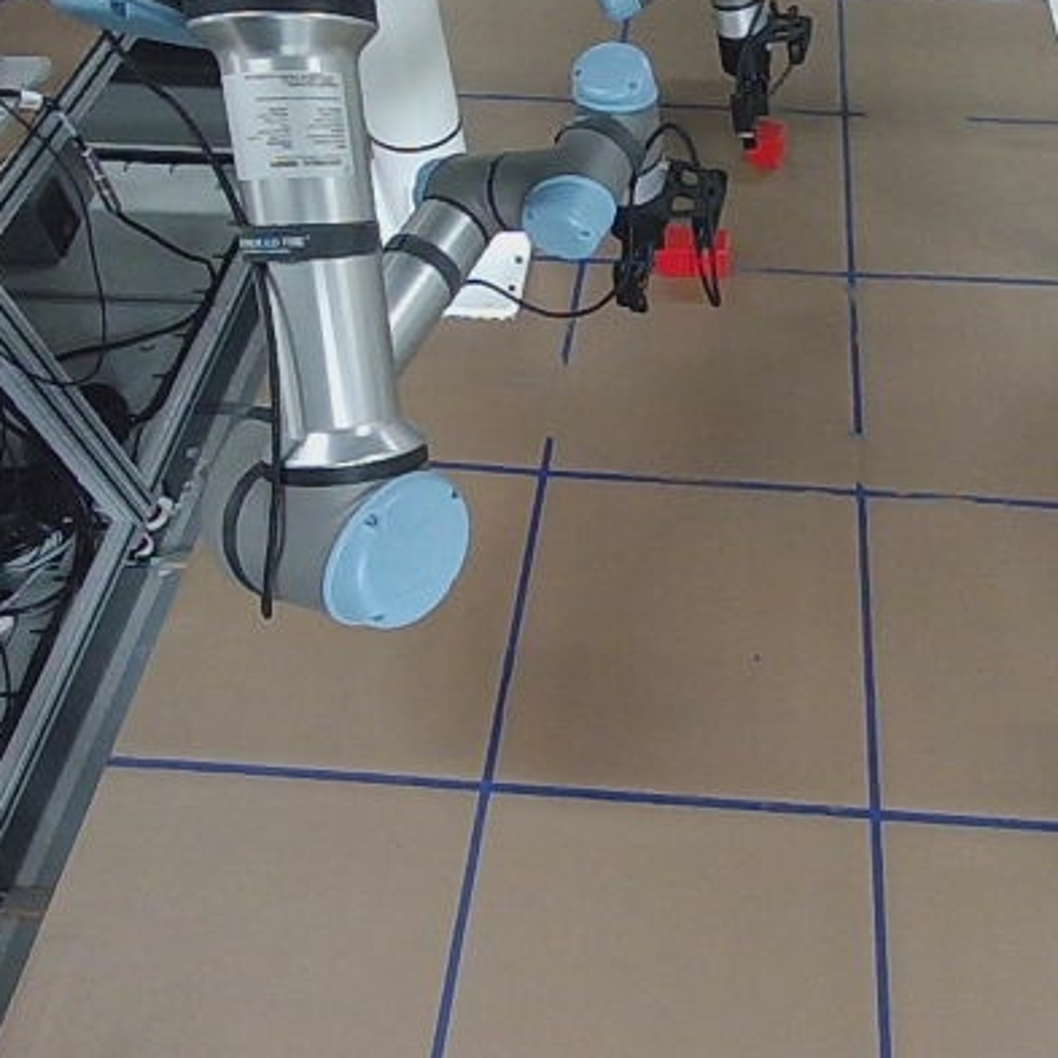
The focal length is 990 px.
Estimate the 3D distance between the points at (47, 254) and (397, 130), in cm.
178.4
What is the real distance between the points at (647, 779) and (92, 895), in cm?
54.6
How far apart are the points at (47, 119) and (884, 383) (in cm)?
154.1
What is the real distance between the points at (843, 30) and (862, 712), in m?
1.36
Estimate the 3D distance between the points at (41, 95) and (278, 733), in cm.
138.3
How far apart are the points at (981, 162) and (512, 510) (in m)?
0.99
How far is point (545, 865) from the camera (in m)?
0.98
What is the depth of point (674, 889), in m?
0.96
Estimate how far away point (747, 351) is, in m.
1.38
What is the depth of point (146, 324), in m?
2.43
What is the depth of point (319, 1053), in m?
0.89
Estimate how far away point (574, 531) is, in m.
1.20
